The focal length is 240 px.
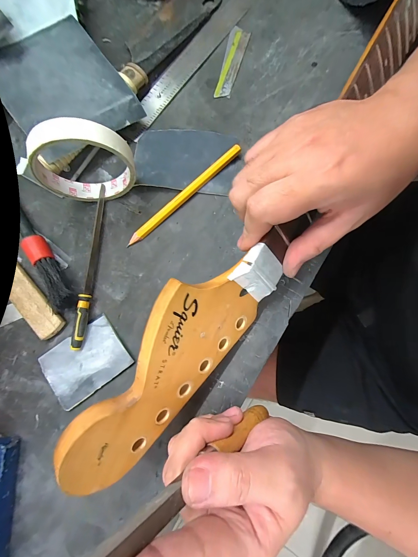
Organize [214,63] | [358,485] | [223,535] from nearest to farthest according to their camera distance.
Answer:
1. [223,535]
2. [358,485]
3. [214,63]

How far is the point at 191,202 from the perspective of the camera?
0.254m

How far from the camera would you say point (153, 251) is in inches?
9.69

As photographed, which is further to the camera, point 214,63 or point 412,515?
point 214,63

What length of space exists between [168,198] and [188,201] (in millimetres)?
22

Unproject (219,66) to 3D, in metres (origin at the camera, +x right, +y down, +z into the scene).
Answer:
(0.013, -0.253, 0.285)

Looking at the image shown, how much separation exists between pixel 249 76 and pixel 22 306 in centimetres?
35.3

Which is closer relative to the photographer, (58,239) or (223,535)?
(223,535)

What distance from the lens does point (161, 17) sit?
0.998 feet

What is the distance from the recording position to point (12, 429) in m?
0.216

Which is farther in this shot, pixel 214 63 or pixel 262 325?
pixel 214 63

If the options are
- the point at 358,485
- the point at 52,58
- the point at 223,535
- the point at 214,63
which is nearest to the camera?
the point at 223,535

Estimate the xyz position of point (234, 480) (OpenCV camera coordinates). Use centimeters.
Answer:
(1.5, 11.6, 13.8)

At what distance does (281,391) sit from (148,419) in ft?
1.084

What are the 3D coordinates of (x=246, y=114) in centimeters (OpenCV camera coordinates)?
(4.2, -18.7, 27.3)

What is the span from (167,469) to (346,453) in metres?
0.179

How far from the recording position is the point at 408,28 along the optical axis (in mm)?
251

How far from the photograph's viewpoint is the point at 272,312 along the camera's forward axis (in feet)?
0.769

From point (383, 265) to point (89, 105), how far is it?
0.440 m

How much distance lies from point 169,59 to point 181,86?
34mm

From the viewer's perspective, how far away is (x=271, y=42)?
0.954 feet

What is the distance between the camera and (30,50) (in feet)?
0.822

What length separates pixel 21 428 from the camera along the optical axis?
21.5 centimetres
